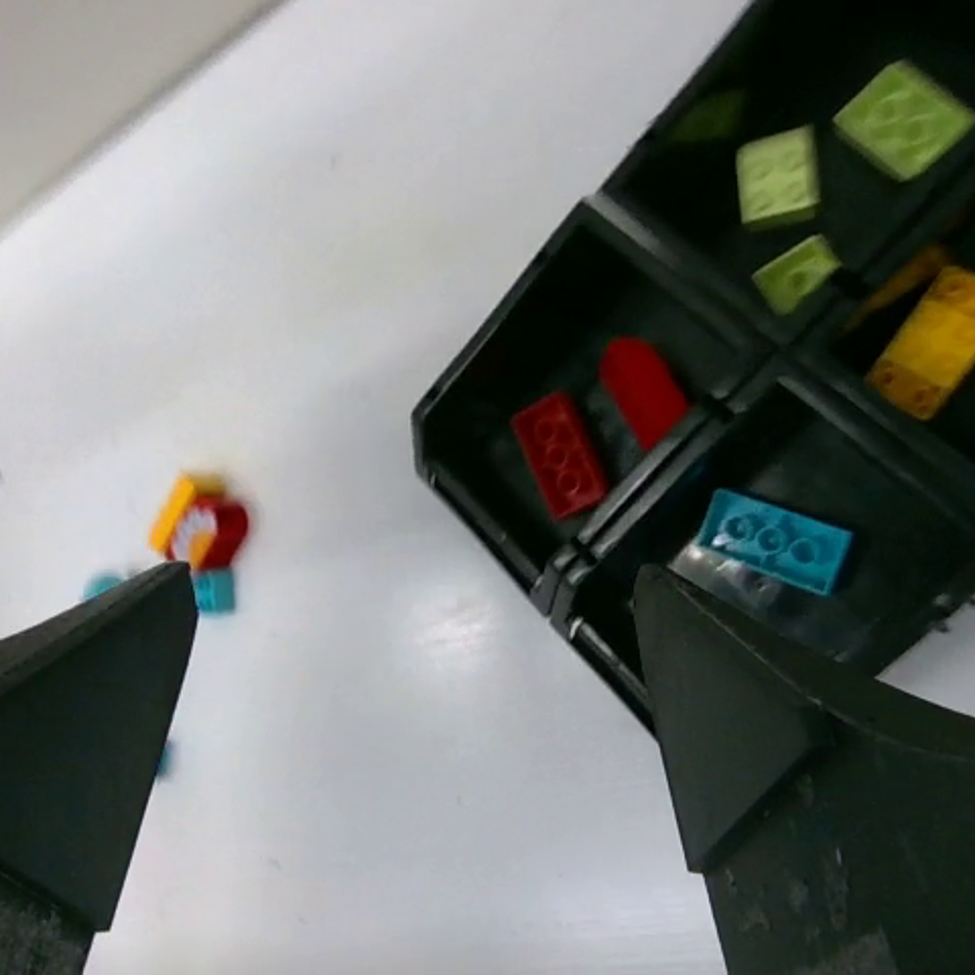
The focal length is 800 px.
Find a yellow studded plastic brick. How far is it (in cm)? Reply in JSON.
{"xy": [963, 309], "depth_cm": 35.0}
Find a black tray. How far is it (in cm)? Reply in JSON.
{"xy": [783, 59], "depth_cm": 38.4}
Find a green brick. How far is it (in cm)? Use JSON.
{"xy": [900, 120], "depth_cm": 36.3}
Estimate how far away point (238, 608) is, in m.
0.59
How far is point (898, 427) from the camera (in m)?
0.31
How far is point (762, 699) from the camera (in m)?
0.09
